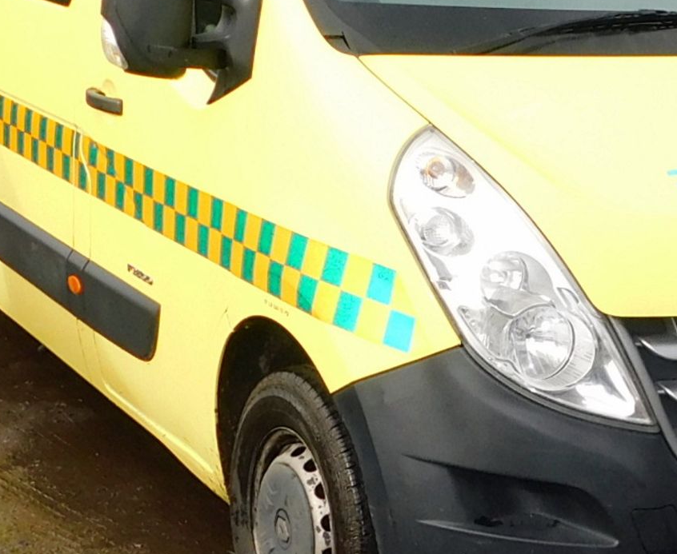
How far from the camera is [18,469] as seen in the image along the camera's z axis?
17.9 ft

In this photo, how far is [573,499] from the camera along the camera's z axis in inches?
133

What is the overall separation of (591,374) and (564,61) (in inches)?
30.2

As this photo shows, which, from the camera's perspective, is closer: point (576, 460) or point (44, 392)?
point (576, 460)

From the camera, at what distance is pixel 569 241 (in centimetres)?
334

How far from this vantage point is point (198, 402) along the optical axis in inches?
168

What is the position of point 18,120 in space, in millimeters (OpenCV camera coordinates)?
(-902, -446, 5326)

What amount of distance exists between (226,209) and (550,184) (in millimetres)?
893

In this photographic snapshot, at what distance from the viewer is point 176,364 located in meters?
4.36

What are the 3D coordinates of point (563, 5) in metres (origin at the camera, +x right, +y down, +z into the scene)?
(0.49, -0.59, 3.97)

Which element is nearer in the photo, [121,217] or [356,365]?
[356,365]

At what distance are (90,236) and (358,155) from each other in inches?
56.9

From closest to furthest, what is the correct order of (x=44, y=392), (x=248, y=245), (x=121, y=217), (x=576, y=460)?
(x=576, y=460)
(x=248, y=245)
(x=121, y=217)
(x=44, y=392)

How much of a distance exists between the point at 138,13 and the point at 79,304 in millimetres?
1260

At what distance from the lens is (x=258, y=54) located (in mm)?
3926

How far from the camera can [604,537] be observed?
11.2 feet

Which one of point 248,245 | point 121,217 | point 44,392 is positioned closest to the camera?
point 248,245

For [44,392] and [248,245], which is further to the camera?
[44,392]

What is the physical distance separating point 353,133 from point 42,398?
109 inches

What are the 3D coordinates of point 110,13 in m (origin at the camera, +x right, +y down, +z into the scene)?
(-0.48, -0.56, 3.97)

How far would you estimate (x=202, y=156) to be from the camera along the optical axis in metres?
4.14

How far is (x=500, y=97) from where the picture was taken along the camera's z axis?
11.9ft

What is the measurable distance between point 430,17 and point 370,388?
2.75 feet
